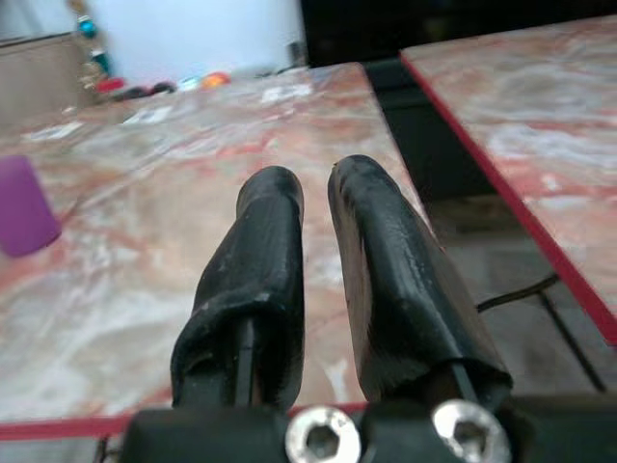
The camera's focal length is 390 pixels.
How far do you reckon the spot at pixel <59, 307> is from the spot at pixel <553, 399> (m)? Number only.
0.315
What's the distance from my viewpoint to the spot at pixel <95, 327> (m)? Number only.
0.260
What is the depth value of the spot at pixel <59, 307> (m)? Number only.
0.284
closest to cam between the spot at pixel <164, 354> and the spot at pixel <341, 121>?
spot at pixel <164, 354>
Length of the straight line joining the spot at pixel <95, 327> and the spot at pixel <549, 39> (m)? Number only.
0.870
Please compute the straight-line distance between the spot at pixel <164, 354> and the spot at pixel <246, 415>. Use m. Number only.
0.194
